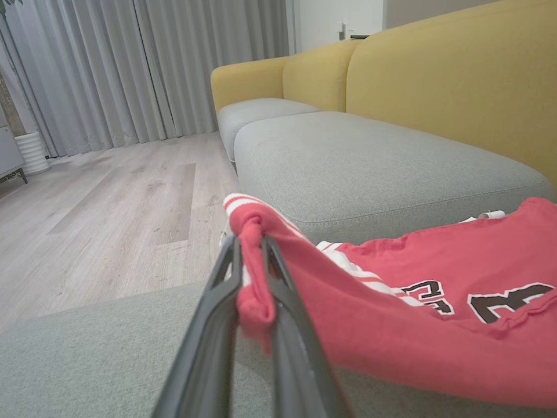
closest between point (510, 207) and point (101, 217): Point (510, 207)
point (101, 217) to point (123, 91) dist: 223.0 cm
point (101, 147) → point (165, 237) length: 268.2 cm
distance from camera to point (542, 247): 29.8 cm
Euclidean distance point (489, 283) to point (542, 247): 9.9 cm
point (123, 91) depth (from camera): 299.0 cm
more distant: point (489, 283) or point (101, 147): Point (101, 147)
